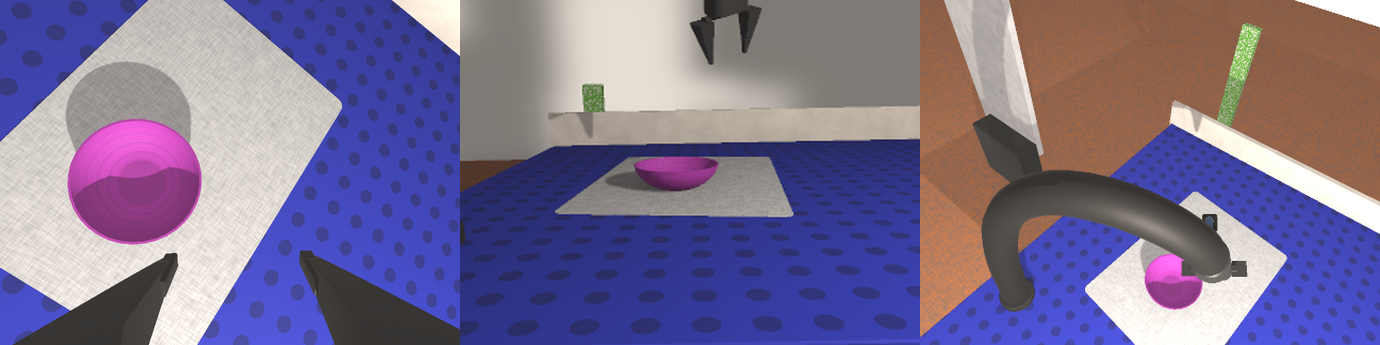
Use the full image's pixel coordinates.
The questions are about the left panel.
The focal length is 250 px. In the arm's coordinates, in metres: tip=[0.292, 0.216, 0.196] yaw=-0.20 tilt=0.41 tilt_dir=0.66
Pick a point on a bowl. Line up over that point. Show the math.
Bowl: at (134, 181)
Where the gripper would land: (194, 225)
Error right in the image ≈ -0.084 m
Error up in the image ≈ 0.067 m
Image right, in the arm's axes = (cos(yaw), sin(yaw)) = (cos(-0.20), sin(-0.20)) = (0.980, -0.199)
Image up, in the arm's axes = (-sin(yaw), cos(yaw)) = (0.199, 0.980)
Move = error right × image right + error up × image up = -0.084 × (0.980, -0.199) + 0.067 × (0.199, 0.980) = (-0.069, 0.082) m
Goal = tip + move = (0.292, 0.216) + (-0.069, 0.082) = (0.223, 0.298) m
Distance to move = √((-0.069)² + 0.082²) = 0.107 m
Lined up to begin with (within 0.02 m)? 0.107 ≥ 0.02, so no
